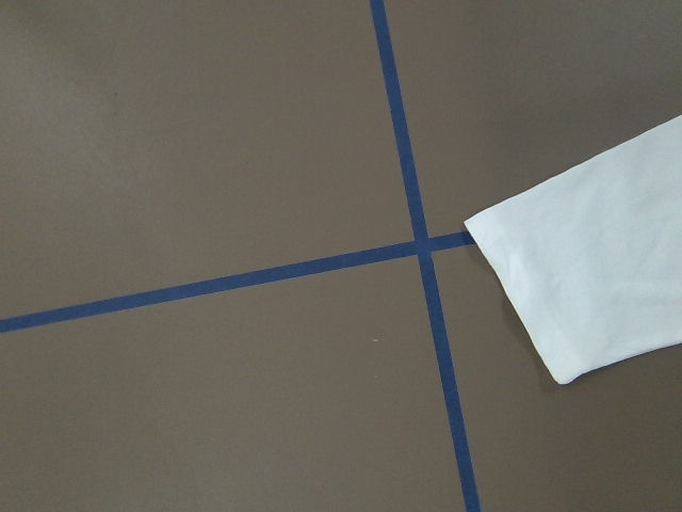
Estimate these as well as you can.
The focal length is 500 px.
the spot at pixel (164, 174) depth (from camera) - 37.3cm
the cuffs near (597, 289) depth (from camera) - 34.0cm
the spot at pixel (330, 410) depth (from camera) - 35.4cm
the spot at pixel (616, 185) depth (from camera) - 34.3cm
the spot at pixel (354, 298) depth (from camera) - 35.6cm
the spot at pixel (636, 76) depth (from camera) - 34.6cm
